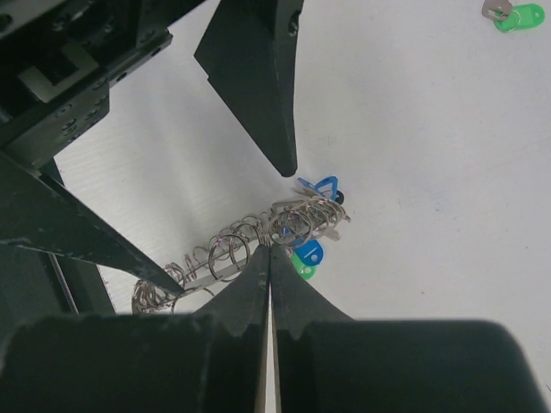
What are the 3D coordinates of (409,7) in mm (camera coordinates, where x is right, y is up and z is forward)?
(123, 183, 322)

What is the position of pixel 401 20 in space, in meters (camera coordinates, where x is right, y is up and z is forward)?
(0.115, 0.171, 0.321)

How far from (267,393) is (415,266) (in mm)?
252

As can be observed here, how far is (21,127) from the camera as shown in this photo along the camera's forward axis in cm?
10.0

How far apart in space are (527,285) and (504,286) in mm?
23

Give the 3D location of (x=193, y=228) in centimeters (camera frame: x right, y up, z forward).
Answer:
(-7.0, -1.9, 29.9)

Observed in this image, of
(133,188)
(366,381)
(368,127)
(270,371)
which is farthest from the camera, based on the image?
(368,127)

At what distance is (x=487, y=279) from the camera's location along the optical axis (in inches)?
12.83

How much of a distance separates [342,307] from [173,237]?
16.2 centimetres

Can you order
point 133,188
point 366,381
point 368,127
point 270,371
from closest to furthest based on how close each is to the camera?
point 366,381 → point 270,371 → point 133,188 → point 368,127

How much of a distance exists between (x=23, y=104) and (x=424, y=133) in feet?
1.007

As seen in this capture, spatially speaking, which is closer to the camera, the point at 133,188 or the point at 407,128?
the point at 133,188

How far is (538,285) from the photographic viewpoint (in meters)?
0.331

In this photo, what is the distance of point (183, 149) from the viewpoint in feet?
0.983

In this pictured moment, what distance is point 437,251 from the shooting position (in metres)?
0.321

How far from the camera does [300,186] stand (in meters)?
0.308

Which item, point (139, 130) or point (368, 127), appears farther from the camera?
point (368, 127)

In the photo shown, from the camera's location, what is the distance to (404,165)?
319 millimetres

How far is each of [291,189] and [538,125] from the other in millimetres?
247

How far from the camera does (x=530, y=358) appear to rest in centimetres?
32.9

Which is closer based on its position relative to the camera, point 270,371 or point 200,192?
point 270,371

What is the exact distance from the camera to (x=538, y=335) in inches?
13.00

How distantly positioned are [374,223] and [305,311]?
0.250m
